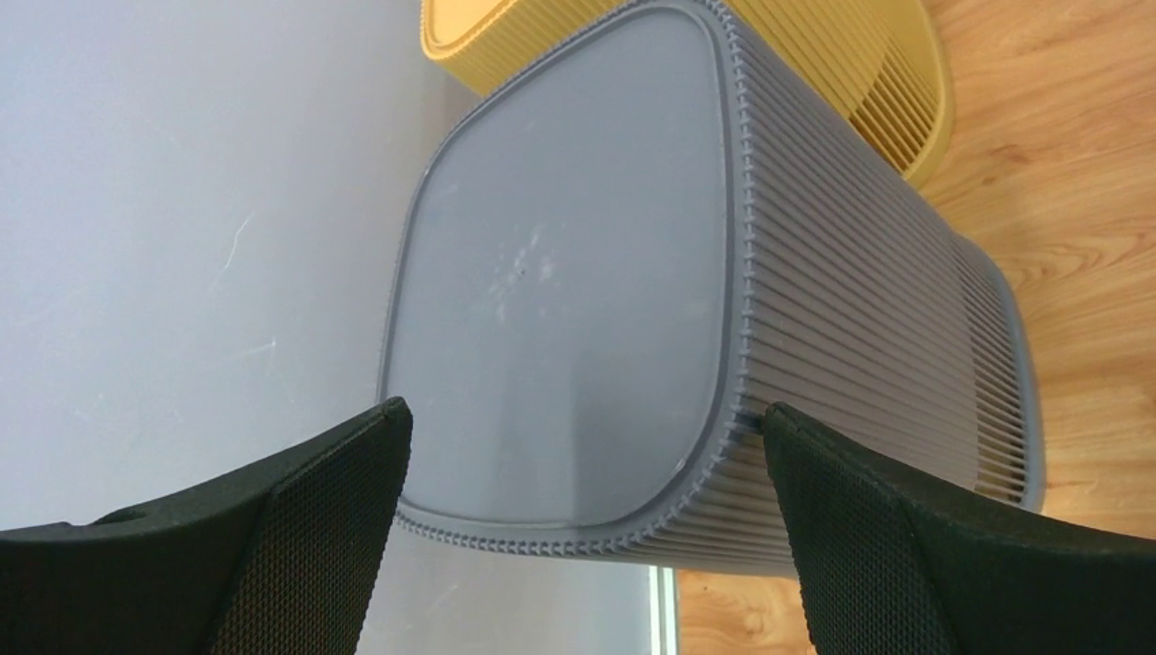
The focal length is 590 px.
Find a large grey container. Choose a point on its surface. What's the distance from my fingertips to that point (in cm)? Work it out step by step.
Where the fingertips would meet: pixel (585, 407), depth ≈ 14.9 cm
Large grey container: pixel (680, 265), depth ≈ 17.2 cm
Forward = object depth − fingertip depth = 17.2 − 14.9 = 2.3 cm
Right of the fingertips ≈ 2.8 cm
Down from the fingertips ≈ -3.8 cm
Total distance = √(forward² + right² + down²) = √(2.3² + 2.8² + (-3.8)²) = 5.3 cm
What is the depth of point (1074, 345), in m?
0.340
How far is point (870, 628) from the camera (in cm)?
9.1
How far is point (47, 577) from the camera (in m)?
0.050
